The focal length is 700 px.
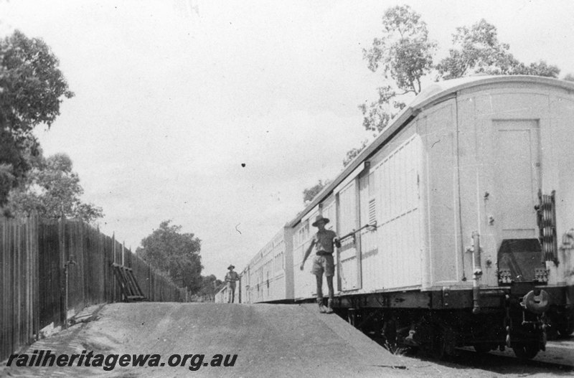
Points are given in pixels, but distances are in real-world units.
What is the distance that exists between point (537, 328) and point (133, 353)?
573 centimetres

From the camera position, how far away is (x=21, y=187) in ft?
58.4

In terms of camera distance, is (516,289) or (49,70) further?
(49,70)

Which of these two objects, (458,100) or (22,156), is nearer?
(458,100)

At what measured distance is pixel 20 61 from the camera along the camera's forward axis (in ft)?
40.8

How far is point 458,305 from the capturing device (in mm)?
9023

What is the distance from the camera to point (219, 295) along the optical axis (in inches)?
2007

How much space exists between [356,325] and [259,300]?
17903 millimetres

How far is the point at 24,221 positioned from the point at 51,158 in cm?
2065

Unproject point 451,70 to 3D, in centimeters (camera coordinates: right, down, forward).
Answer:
(470, -338, 1998)

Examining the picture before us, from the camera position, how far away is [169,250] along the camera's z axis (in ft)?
233

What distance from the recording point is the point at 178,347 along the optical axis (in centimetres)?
1028

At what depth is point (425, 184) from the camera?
365 inches

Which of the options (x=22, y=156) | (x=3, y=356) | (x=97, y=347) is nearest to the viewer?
(x=3, y=356)

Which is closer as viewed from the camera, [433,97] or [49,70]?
[433,97]

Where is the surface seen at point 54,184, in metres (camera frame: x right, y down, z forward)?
(-9.56, -0.18, 28.83)

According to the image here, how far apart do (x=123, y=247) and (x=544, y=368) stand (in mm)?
13408

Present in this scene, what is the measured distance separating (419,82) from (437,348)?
1239 centimetres

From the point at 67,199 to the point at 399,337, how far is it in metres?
21.4

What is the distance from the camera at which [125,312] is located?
42.1ft

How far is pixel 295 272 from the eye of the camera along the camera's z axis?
814 inches

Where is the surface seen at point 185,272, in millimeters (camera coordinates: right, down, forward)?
(-10509, 8689, 72438)

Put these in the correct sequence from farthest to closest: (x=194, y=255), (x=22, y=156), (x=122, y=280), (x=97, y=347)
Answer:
(x=194, y=255) → (x=122, y=280) → (x=22, y=156) → (x=97, y=347)
